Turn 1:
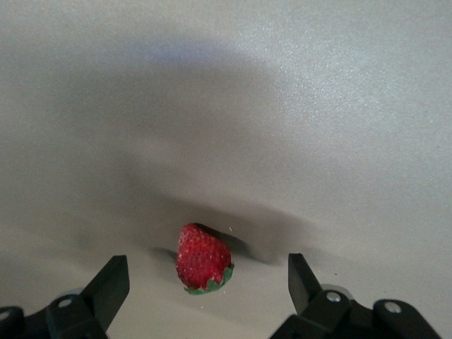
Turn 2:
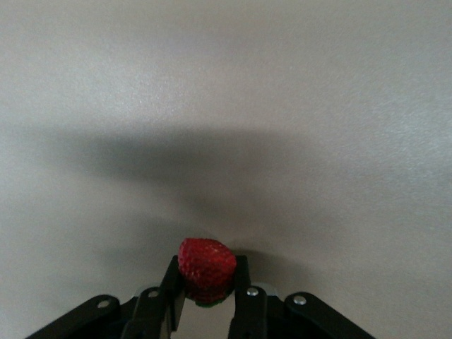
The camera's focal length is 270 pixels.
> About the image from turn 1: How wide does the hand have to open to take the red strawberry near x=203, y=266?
Roughly 2.8 cm.
